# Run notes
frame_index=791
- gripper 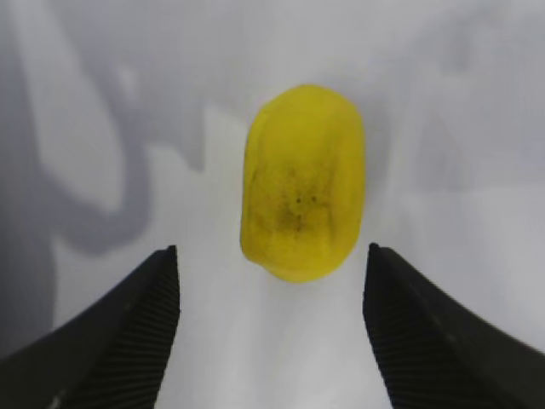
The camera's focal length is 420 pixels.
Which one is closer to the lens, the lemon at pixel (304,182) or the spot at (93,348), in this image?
the spot at (93,348)
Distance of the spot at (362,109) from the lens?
about 17.5 cm
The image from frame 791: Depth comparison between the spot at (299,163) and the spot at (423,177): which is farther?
the spot at (423,177)
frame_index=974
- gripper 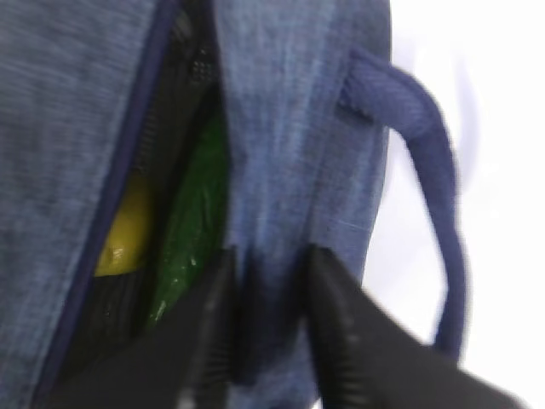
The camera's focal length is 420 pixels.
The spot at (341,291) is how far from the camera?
about 9.1 cm
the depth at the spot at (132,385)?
about 6.1 cm
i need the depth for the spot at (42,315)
about 15.3 cm
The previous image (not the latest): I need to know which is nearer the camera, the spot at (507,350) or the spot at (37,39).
the spot at (507,350)
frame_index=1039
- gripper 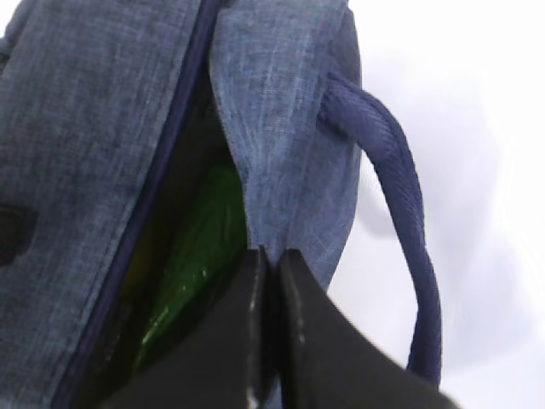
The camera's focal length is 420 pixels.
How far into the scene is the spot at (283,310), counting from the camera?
about 9.4 cm
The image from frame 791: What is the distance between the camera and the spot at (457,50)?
about 17.4 cm
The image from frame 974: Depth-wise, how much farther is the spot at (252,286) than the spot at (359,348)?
about 3.5 cm
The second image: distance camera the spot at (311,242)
about 11.5 cm
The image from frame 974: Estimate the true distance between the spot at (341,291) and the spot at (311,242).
about 2.5 cm
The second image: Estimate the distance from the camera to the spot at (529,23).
about 25.6 cm
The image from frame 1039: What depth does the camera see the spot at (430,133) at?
about 32.1 cm
